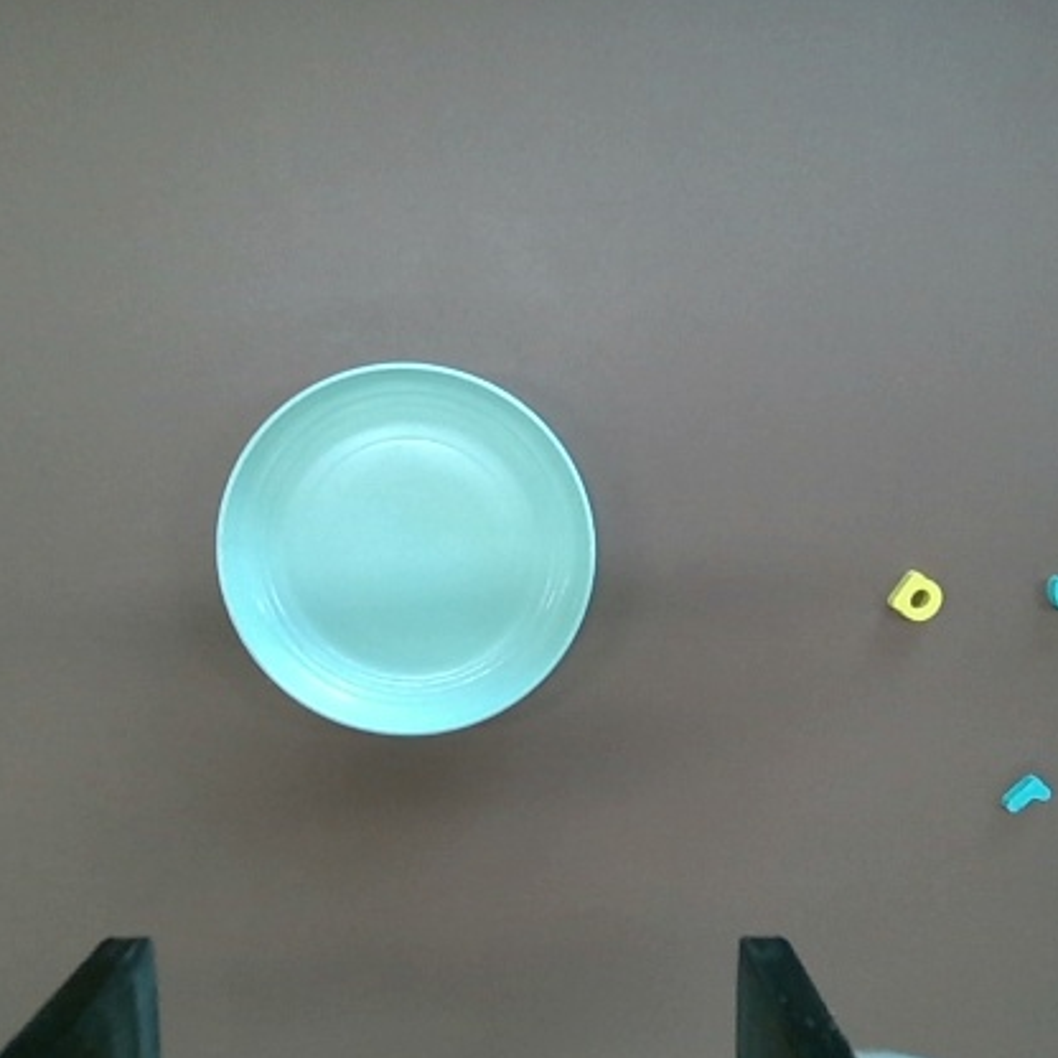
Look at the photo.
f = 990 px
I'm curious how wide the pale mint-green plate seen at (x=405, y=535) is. approx. 196 mm
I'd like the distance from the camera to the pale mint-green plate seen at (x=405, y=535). approx. 534 mm
